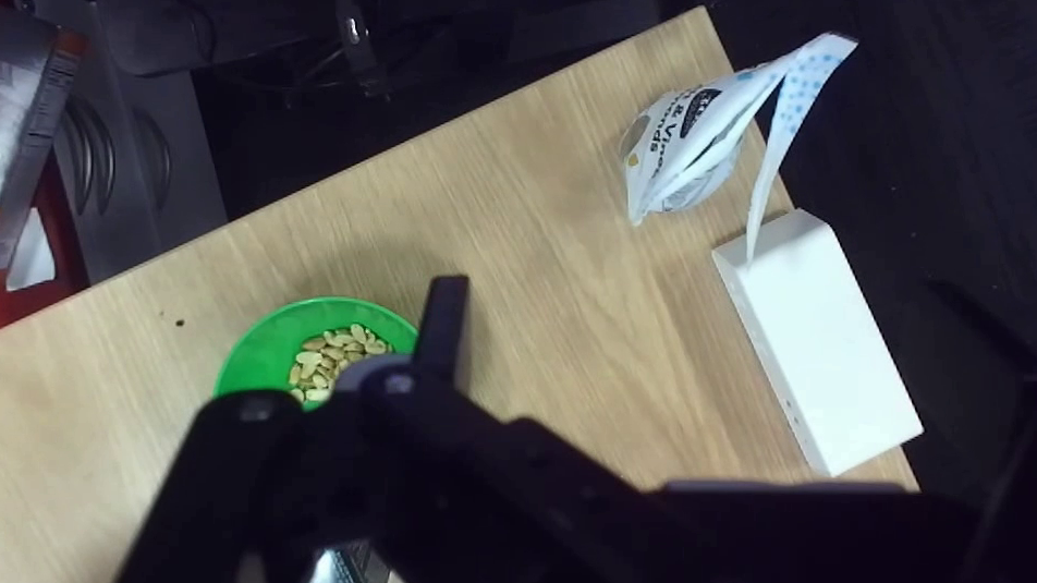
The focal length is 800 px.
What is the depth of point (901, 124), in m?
1.41
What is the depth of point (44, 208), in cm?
78.1
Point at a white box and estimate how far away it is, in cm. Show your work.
Position in the image: (798, 298)
Endpoints: (762, 367), (871, 317)
Size in pixels = √((871 − 762)² + (367 − 317)²) = 120 px
Actual size ≈ 8.6 cm
Distance = focal length × actual size / size in pixels = 800 × 8.6 / 120 = 57.3 cm
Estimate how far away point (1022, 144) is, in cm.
143.0
